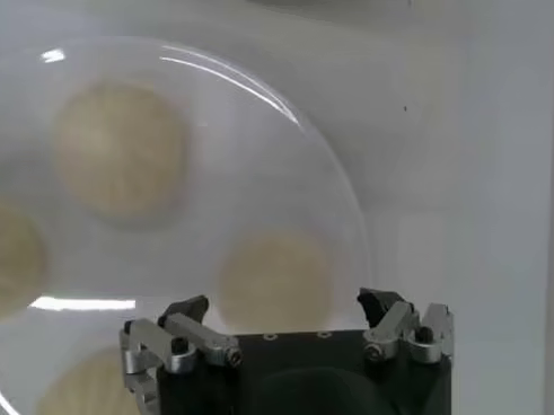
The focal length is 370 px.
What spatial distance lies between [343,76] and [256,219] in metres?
0.138

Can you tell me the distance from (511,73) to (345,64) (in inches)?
6.55

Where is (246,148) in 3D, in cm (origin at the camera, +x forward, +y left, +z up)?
(26.7, 2.2, 4.2)

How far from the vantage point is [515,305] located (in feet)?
1.092

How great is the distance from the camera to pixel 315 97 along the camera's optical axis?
29.6 cm

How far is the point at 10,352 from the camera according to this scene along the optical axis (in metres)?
0.225

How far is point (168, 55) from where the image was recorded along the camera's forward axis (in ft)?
0.814

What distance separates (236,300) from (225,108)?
0.446 feet

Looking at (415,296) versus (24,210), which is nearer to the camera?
(24,210)

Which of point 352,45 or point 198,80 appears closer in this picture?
point 198,80

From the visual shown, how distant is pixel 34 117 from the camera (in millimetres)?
228

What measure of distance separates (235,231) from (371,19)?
0.211 meters

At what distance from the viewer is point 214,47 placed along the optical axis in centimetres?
27.5

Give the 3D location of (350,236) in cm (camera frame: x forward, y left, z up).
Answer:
(28.6, -5.6, -2.2)

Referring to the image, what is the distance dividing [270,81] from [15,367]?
10.25 inches

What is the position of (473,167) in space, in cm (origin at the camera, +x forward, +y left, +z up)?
(33.1, -17.2, 3.5)

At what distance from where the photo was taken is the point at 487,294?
32.6 cm

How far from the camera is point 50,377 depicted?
23.0 centimetres

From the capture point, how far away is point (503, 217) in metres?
0.336

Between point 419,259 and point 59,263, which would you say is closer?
point 59,263

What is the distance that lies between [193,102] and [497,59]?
281 mm
